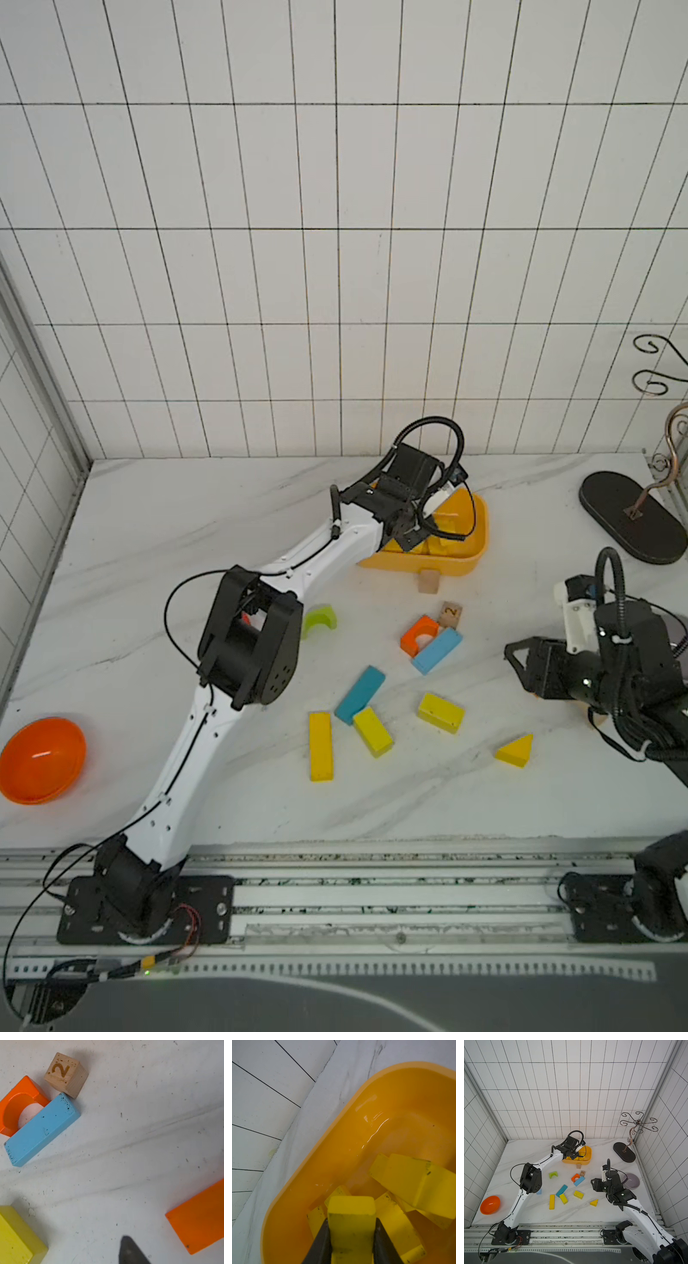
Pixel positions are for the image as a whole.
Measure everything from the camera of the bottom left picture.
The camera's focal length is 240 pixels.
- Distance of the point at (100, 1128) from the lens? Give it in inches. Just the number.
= 9.6
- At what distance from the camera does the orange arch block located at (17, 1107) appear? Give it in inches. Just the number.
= 10.1
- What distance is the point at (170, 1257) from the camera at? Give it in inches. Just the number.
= 8.5
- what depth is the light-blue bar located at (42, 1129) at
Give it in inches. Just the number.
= 9.5
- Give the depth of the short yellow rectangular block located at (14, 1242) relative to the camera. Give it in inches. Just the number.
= 8.5
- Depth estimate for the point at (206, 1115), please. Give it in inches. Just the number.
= 8.9
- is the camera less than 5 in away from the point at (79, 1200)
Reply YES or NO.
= NO
